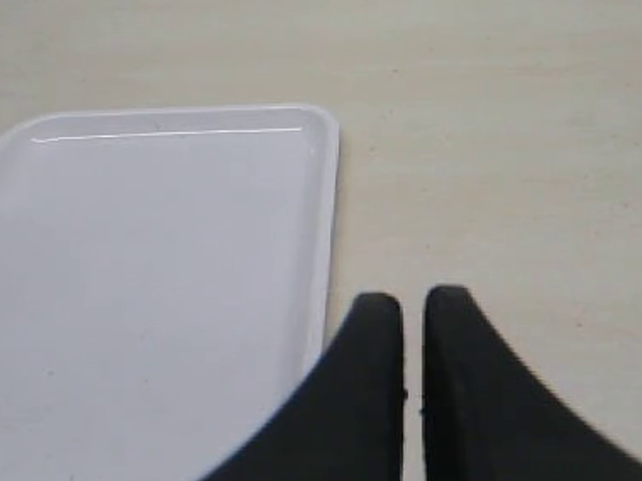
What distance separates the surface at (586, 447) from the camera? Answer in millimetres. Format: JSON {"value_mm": 75}
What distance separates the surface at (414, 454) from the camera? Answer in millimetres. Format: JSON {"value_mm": 327}
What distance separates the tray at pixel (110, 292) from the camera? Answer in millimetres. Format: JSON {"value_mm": 407}
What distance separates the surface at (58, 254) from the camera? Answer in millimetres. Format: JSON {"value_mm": 431}
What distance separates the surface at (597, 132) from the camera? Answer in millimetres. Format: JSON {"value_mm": 471}
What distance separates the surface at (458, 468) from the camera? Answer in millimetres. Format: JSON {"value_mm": 80}
